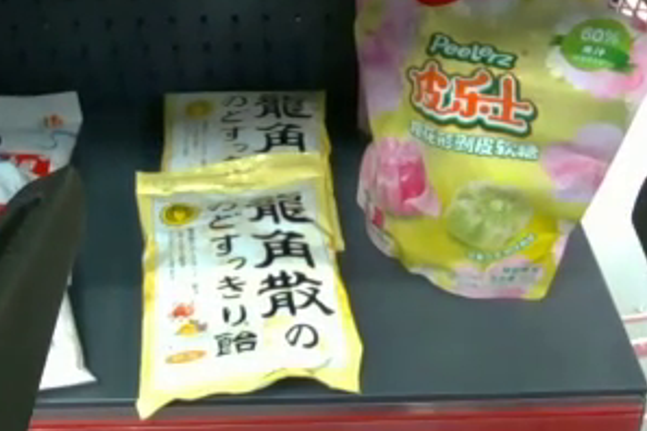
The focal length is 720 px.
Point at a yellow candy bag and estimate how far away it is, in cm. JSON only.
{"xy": [247, 303], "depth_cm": 41.3}
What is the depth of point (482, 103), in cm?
38.1
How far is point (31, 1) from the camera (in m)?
0.52
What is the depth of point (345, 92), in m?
0.57
